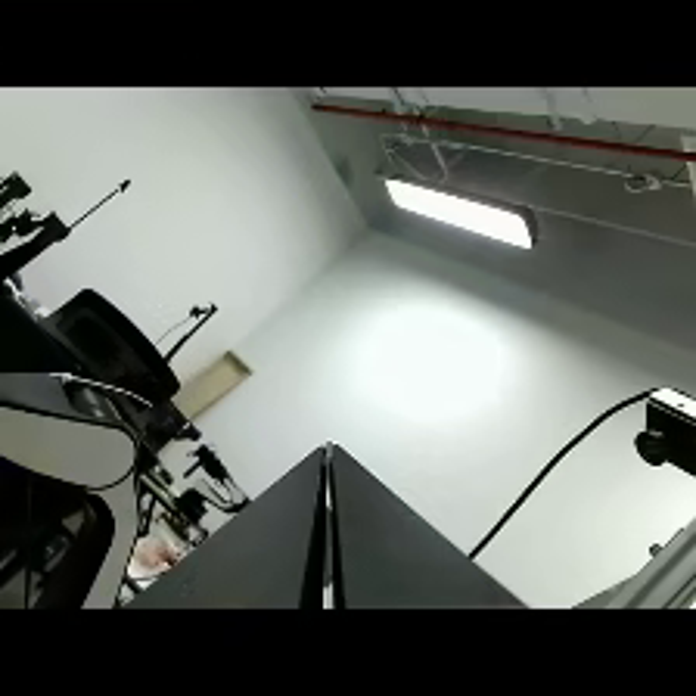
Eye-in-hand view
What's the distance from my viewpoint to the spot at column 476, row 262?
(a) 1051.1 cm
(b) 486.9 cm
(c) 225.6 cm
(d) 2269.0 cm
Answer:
(b)
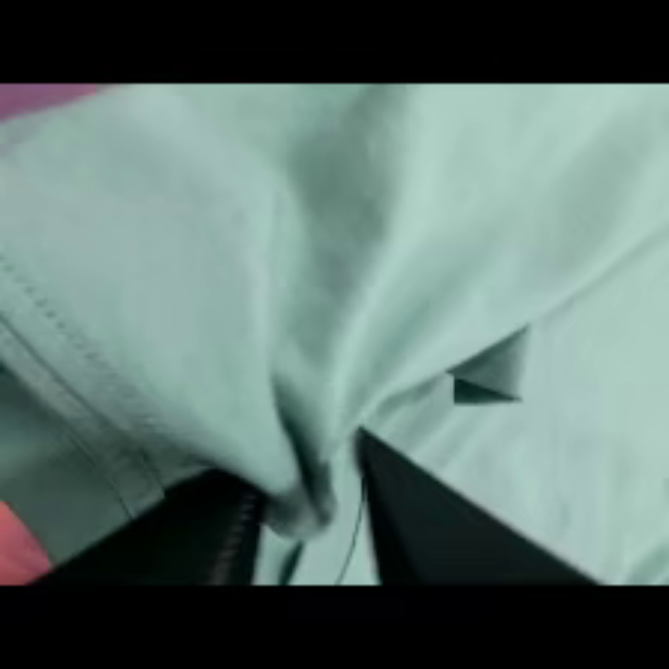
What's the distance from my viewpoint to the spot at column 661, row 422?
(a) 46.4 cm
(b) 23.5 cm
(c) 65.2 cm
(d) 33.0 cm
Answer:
(d)
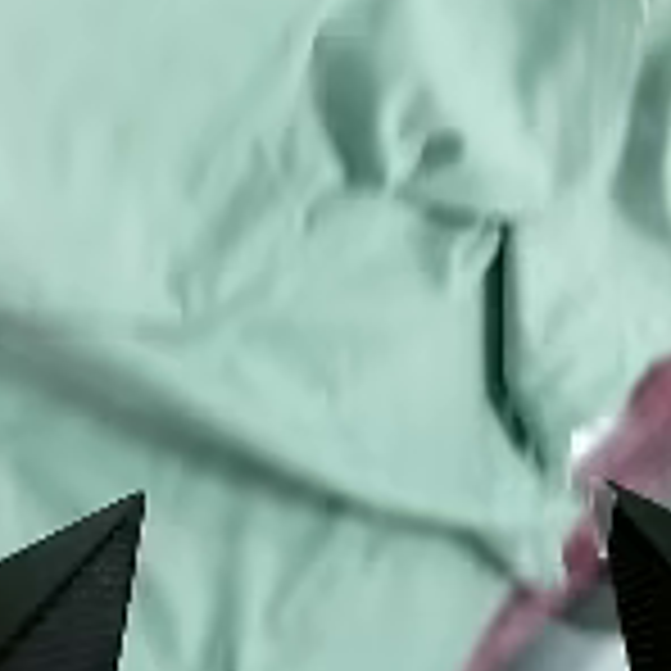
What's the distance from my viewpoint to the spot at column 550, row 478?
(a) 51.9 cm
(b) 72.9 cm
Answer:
(a)
